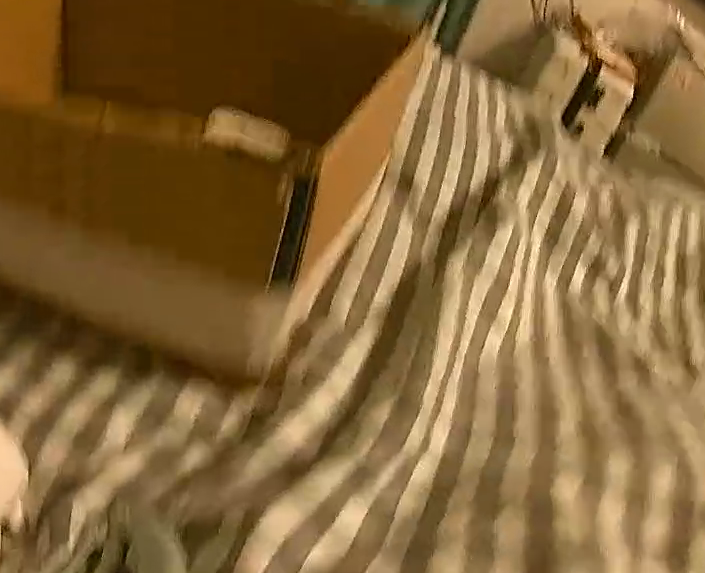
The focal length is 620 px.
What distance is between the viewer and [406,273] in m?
0.331

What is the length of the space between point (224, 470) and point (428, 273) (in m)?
0.180

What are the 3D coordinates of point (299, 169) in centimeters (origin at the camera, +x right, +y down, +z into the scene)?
(-1.3, -3.2, 16.8)

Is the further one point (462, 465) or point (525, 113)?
point (525, 113)

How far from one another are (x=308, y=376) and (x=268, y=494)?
0.215 ft

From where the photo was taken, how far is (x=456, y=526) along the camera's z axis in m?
0.180

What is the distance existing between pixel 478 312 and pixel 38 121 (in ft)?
0.699

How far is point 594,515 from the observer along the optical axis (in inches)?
7.09

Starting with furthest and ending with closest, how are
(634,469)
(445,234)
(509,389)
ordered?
(445,234), (509,389), (634,469)

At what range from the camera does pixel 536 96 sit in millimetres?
1683

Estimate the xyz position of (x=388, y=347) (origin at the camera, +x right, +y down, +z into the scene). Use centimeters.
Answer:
(1.6, 2.7, 27.8)

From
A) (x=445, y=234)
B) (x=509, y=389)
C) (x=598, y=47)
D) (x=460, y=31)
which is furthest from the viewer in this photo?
(x=460, y=31)

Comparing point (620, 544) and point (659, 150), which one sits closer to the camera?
point (620, 544)

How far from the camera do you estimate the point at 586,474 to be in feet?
0.645

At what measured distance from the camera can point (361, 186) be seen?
0.257 meters

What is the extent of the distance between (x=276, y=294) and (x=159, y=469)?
0.236 feet

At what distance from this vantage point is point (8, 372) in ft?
0.695

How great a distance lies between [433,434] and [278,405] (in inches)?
2.39

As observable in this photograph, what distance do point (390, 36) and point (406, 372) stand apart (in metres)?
0.179

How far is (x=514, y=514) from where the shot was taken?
181 mm

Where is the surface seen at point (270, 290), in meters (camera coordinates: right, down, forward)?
(-0.026, 0.001, 0.196)

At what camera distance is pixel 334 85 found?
13.11 inches

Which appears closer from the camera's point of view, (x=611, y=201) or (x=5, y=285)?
(x=5, y=285)
